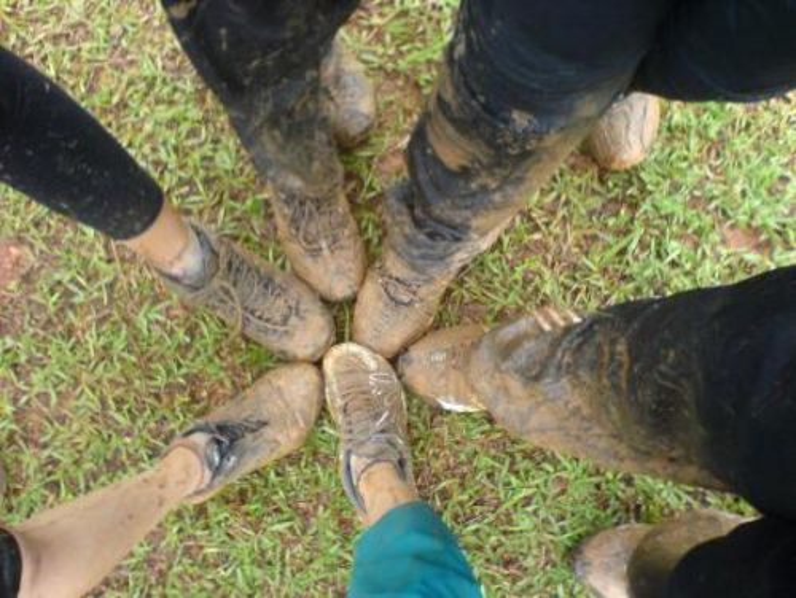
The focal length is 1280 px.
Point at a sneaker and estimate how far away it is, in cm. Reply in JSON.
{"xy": [258, 301], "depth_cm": 179.8}
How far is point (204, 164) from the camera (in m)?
1.951
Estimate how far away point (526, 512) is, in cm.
192.4
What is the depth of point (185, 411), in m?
1.929
